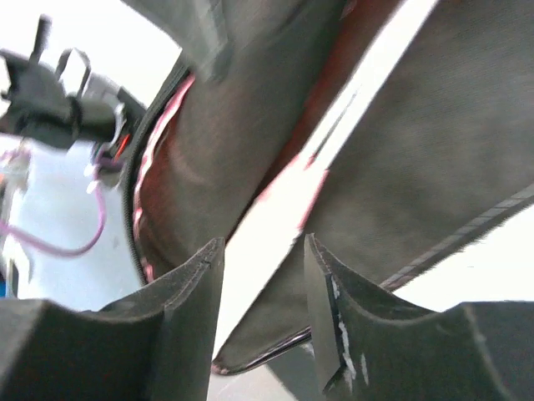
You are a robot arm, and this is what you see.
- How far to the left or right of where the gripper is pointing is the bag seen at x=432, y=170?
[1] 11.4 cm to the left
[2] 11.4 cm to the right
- [2] 11.4 cm to the right
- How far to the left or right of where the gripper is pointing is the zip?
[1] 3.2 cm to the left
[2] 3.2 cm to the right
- [1] 3.2 cm to the left
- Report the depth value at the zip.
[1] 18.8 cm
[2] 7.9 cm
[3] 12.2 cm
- [3] 12.2 cm
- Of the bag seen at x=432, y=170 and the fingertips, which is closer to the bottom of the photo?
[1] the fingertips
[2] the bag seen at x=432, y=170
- [1] the fingertips
